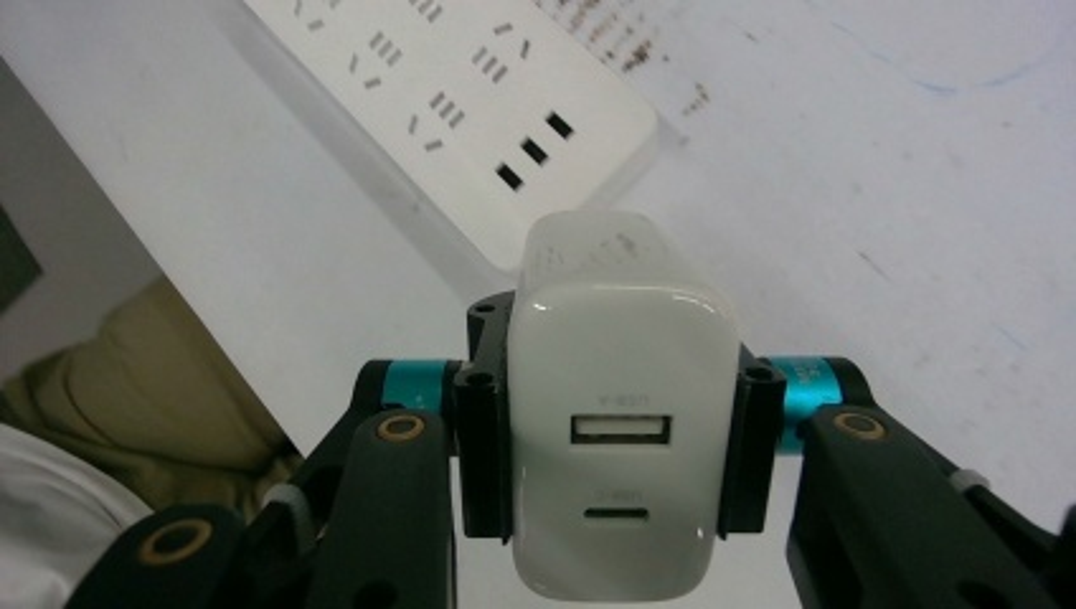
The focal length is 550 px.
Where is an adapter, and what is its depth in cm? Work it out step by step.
Pixel: (623, 331)
Edges: (511, 406), (732, 406)
Apparent size = 732 - 511 = 221 px
Actual size: about 3.0 cm
Distance from the camera = focal length * actual size / apparent size = 550 * 3.0 / 221 = 7.5 cm
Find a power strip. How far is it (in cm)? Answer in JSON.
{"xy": [516, 130], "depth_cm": 21.6}
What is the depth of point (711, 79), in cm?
23.2
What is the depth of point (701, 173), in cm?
23.0
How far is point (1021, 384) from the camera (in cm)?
19.9
